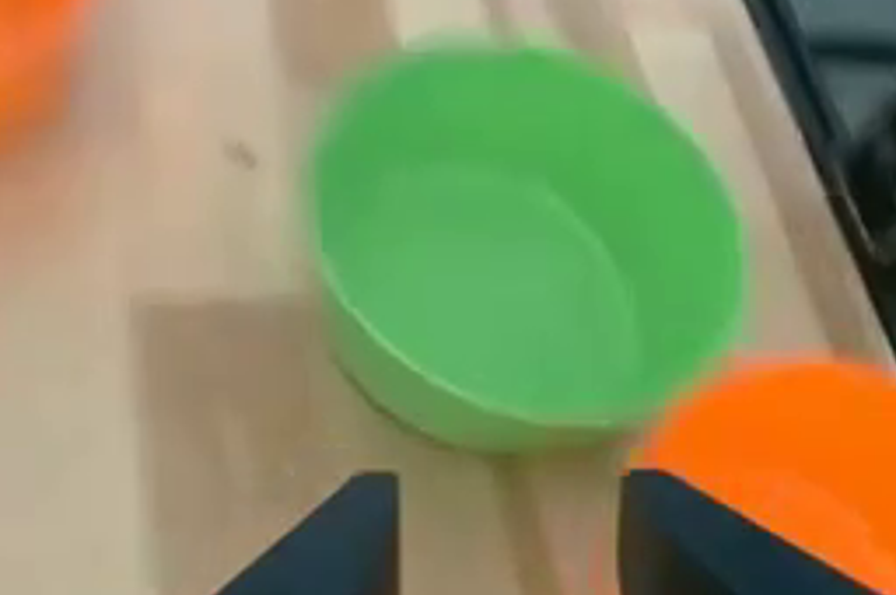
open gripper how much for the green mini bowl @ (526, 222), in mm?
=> 115mm
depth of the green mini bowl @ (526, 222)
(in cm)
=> 34.8cm
